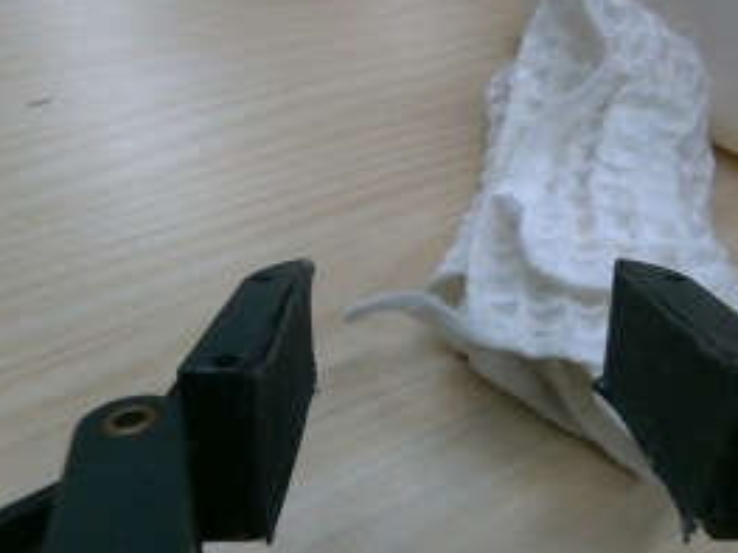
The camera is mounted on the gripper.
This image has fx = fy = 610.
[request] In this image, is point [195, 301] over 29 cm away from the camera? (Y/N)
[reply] N.
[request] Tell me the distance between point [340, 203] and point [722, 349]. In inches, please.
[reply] About 6.1 in.
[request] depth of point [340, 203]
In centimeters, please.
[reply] About 21.3 cm.
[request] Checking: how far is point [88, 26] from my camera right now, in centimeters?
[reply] About 27.9 cm.
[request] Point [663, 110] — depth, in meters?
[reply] About 0.196 m.
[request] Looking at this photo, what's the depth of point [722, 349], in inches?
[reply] About 2.8 in.
